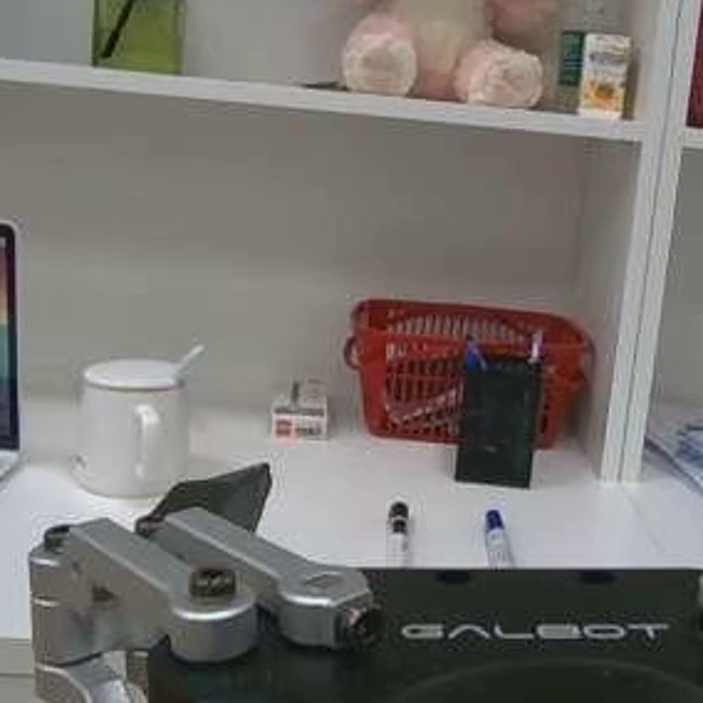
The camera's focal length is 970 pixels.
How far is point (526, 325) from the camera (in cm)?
114.7
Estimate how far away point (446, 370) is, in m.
0.981
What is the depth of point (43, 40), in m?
1.061
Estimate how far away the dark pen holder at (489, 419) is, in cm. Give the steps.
Real span ≈ 7.1 cm
Edges: (462, 416), (538, 425)
Span in pixels = √((538 − 462)² + (425 − 416)²) = 77 px
Distance from the camera = focal length × real span ÷ span in pixels = 970 × 7.1 ÷ 77 = 89.4 cm
